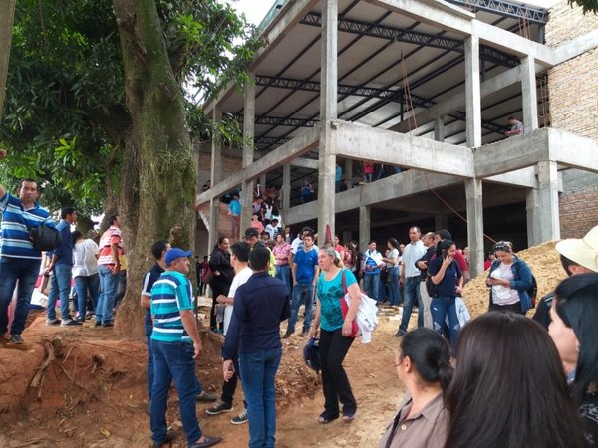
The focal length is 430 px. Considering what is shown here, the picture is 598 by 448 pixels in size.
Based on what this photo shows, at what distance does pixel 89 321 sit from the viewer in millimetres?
6969

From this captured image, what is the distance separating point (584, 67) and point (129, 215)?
13.7 metres

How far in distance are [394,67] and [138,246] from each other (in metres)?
12.5

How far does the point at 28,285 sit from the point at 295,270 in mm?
3881

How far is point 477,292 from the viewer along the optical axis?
28.7ft

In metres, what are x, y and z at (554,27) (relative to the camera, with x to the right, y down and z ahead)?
(8.19, -6.30, 13.68)

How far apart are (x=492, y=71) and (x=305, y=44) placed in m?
7.57

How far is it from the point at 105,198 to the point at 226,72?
4.35 metres

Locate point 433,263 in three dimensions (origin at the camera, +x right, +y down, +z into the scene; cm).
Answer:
(171, 50, 545)

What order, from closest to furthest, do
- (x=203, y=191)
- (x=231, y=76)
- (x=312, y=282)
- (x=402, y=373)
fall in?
(x=402, y=373), (x=312, y=282), (x=231, y=76), (x=203, y=191)

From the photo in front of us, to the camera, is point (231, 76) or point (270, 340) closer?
point (270, 340)

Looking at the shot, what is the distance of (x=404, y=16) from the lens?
11828 mm

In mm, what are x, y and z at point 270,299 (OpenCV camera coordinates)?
(-225, 595, 3379)

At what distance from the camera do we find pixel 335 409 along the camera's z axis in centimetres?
404

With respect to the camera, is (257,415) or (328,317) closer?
(257,415)

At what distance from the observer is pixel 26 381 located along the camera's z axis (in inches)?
164

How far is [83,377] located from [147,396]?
0.69 m

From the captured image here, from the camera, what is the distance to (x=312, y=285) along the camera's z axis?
23.6 feet

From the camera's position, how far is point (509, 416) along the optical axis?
1052mm

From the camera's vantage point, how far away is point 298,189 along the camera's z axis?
28609 mm

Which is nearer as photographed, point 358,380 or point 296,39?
point 358,380

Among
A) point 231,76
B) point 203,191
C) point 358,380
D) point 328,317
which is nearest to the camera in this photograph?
point 328,317

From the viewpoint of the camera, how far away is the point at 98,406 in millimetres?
4359
